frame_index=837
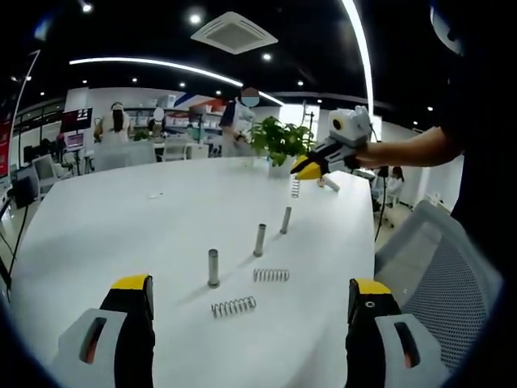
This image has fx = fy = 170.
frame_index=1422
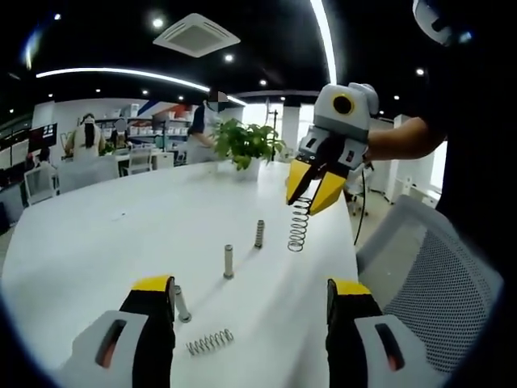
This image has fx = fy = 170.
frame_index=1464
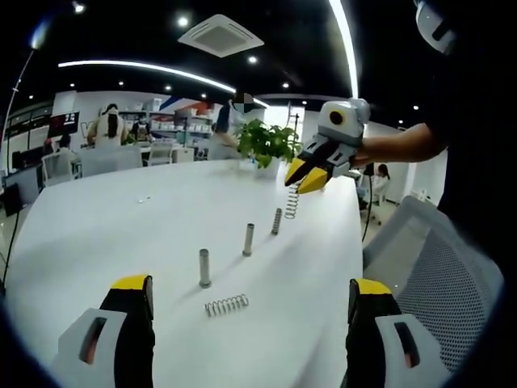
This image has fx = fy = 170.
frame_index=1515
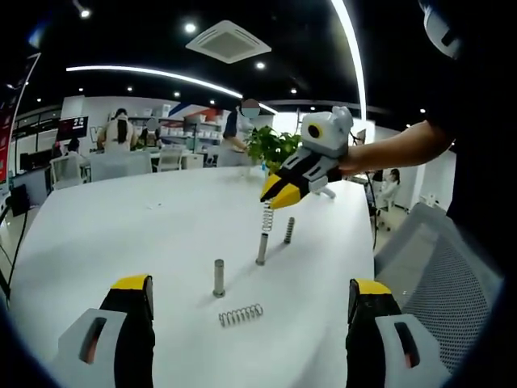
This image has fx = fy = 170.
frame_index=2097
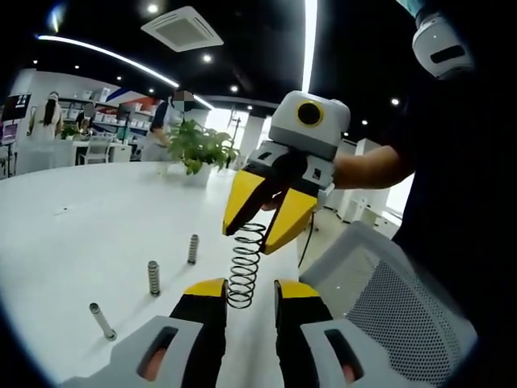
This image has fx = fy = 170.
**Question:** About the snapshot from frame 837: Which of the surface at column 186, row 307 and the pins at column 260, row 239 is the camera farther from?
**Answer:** The pins at column 260, row 239, I'd say.

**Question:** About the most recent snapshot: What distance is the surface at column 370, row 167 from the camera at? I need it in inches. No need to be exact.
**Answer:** The camera is 11 in from the surface at column 370, row 167.

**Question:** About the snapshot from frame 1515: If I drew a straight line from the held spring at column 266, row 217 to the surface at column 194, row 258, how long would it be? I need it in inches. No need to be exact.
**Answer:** Somewhere around 6 in.

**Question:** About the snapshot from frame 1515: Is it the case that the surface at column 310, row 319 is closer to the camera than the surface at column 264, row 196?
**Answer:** Yes.

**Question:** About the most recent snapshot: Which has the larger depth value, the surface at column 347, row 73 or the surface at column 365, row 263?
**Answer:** The surface at column 347, row 73, by depth.

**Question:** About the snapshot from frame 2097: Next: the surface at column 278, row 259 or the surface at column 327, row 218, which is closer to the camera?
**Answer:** That would be the surface at column 278, row 259.

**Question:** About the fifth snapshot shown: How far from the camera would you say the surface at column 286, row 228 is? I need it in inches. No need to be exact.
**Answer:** I'd say 3 in.

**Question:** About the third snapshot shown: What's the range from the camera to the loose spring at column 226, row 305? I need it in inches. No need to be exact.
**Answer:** Maybe 7 in.

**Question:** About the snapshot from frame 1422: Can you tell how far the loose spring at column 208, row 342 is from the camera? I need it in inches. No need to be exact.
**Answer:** Looks like 5 in.

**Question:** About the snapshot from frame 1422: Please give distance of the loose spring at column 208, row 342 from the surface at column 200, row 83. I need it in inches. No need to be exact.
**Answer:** Just about 216 in.

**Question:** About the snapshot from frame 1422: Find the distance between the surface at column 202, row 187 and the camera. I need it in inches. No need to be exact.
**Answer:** 29 in, roughly.

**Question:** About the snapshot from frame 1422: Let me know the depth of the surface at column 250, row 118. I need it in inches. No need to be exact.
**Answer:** It's 209 in away.

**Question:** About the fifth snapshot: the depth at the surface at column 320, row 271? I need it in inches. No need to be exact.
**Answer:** I'd estimate 12 in.

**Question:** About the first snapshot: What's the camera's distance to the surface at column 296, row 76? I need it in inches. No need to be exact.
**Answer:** I'd estimate 140 in.

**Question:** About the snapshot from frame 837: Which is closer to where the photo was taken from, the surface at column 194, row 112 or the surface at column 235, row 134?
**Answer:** The closer one is the surface at column 235, row 134.

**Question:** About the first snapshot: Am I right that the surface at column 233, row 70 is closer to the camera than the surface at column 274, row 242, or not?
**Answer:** No.

